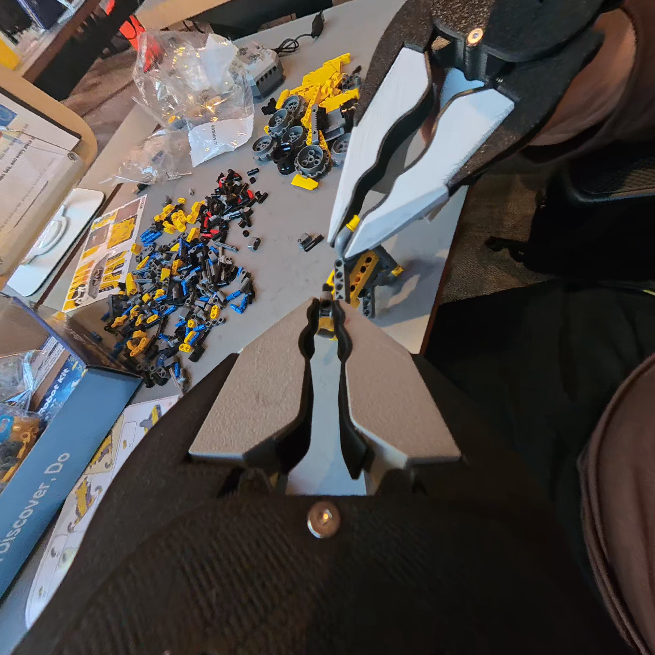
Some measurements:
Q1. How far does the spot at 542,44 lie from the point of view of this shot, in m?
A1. 0.112 m.

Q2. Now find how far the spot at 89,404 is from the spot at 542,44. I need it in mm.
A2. 394 mm.

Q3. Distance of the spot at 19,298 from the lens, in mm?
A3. 347 mm.

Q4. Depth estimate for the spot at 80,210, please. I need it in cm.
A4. 51.4 cm.

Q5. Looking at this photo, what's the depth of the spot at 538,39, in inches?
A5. 4.4 in.

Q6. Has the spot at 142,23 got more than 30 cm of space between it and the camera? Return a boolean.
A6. True

